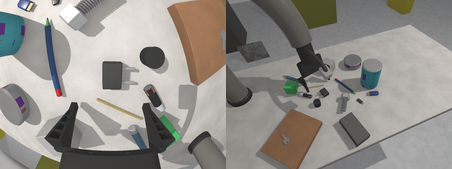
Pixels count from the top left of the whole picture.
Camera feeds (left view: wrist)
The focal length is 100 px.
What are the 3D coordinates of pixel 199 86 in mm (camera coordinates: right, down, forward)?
(171, 5, 154)

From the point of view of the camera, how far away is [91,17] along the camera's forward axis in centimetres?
11.6

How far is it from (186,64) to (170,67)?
3.5 centimetres

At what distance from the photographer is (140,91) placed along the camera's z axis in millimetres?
153

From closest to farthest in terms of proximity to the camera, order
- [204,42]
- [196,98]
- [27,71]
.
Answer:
[204,42] → [27,71] → [196,98]

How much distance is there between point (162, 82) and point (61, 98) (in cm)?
16.5

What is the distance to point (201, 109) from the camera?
173 millimetres

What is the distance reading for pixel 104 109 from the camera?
16.2 centimetres

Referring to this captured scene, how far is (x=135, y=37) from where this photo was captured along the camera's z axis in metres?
0.13

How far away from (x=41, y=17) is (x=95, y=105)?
16.7 cm

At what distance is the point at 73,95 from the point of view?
6.00 inches

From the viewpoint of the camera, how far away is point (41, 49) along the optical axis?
0.416ft

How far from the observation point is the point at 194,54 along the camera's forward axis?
11.2cm

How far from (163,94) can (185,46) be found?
3.37 inches

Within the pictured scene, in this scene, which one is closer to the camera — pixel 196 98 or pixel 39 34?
pixel 39 34

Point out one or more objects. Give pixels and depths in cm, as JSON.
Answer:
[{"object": "can", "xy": [14, 104], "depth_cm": 11.9}, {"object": "bolt", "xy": [75, 15], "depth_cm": 8.9}, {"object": "battery", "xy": [154, 98], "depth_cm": 14.2}, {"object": "cylinder", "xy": [152, 57], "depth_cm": 11.4}, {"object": "charger", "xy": [114, 75], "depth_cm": 12.7}, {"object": "pen", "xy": [52, 59], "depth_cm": 12.5}]

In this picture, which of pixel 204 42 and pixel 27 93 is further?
pixel 27 93

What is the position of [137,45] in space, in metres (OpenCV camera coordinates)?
(0.033, -0.052, 0.131)
